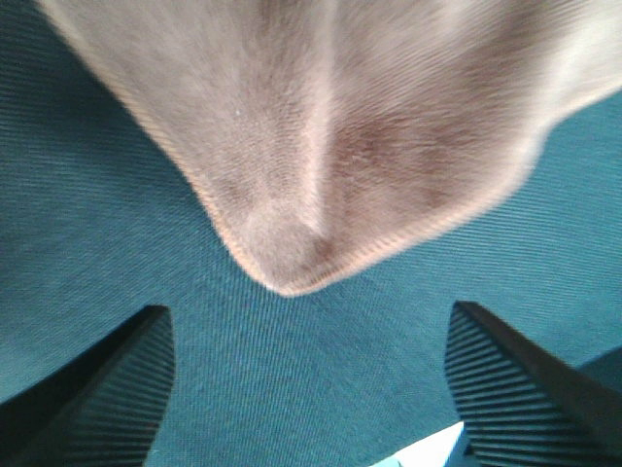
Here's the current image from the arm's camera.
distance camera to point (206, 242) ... 0.193 m.
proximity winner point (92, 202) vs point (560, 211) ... Point (92, 202).
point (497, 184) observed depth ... 0.163 m.
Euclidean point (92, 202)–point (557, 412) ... 0.160 m.
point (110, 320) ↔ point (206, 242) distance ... 0.057 m.
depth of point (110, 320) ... 0.207 m.
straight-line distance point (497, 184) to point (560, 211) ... 0.065 m.
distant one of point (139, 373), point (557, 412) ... Point (139, 373).
